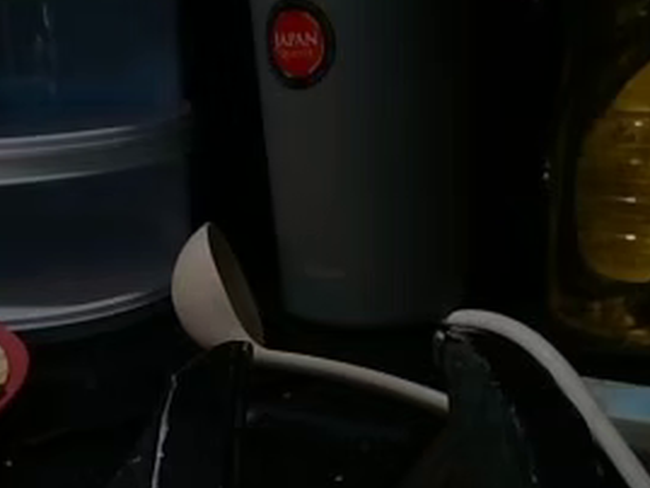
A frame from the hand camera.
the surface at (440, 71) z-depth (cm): 50
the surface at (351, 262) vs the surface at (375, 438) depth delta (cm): 10
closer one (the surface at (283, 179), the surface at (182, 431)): surface at (182, 431)
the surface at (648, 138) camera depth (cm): 50
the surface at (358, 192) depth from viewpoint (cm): 51
